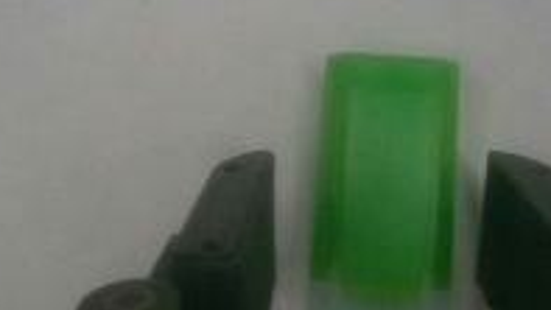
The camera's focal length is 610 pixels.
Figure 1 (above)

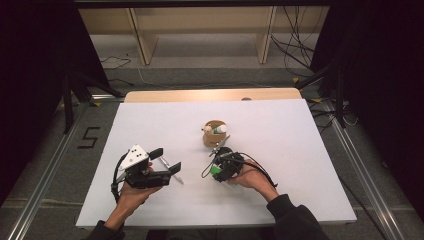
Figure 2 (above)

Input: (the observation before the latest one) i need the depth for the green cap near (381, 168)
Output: approximately 10.2cm
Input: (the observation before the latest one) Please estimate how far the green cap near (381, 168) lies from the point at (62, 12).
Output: approximately 7.2cm
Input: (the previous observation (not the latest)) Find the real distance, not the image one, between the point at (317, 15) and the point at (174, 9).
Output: approximately 2.9cm
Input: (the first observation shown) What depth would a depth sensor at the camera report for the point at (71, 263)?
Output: approximately 12.0cm
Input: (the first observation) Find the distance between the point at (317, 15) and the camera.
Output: approximately 12.0cm
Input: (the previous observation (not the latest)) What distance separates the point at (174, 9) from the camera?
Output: approximately 12.4cm
